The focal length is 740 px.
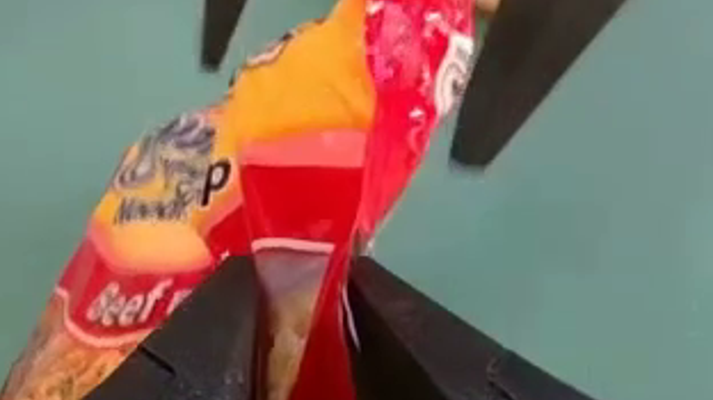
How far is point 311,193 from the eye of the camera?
4.11 inches

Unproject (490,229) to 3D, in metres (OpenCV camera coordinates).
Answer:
(0.038, 0.009, 0.230)

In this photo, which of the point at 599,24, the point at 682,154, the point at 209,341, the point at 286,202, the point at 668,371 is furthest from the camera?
the point at 682,154

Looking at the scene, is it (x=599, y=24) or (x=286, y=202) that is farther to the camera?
(x=599, y=24)

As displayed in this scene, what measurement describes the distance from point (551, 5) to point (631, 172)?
0.384 feet

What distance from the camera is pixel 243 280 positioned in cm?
9.4

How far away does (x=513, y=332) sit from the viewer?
212mm

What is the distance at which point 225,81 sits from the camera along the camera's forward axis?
10.20 inches

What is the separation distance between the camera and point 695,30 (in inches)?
11.05

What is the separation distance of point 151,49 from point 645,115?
0.17m

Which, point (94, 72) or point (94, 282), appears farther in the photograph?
point (94, 72)

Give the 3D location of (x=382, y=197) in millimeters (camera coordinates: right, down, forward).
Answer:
(3, 0, 105)

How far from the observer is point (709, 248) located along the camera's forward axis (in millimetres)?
230

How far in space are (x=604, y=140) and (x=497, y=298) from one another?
0.227 ft

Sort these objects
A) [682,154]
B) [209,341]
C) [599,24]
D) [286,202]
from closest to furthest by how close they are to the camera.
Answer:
1. [209,341]
2. [286,202]
3. [599,24]
4. [682,154]

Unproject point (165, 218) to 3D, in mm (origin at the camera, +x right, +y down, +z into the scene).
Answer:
(-32, 3, 121)

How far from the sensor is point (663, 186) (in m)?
0.24

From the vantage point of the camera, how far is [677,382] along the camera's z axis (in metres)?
0.21

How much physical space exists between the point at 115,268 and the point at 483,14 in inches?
7.62

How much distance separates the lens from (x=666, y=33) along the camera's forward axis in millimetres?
280

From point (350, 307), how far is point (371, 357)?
0.034 feet

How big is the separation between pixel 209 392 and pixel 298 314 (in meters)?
0.03

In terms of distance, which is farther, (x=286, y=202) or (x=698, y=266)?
(x=698, y=266)
